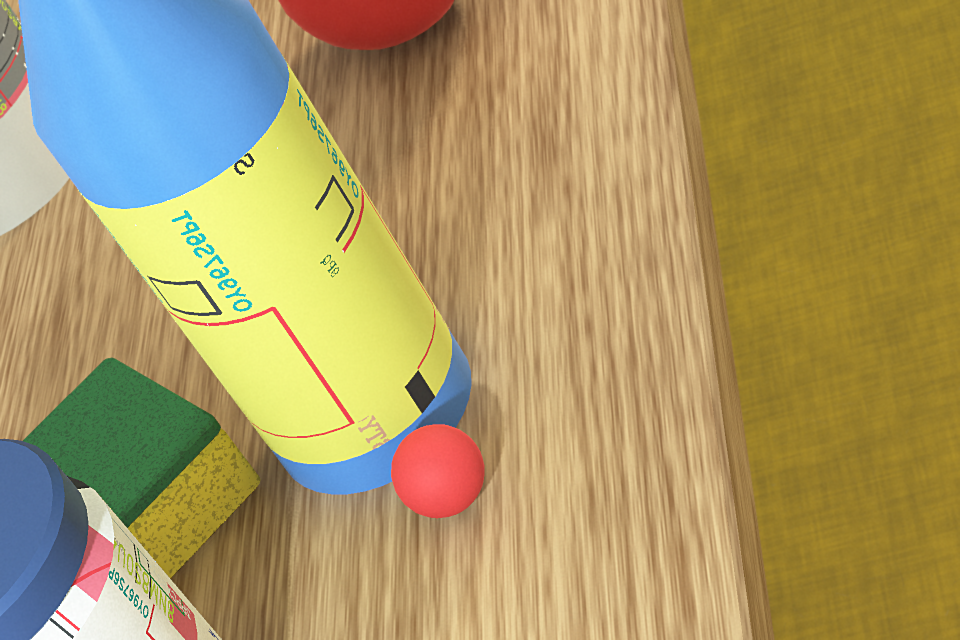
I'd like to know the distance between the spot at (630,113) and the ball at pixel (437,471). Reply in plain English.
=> About 0.168 m.
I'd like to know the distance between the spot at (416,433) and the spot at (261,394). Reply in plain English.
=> About 0.046 m.
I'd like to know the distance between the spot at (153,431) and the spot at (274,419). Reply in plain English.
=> About 0.045 m.
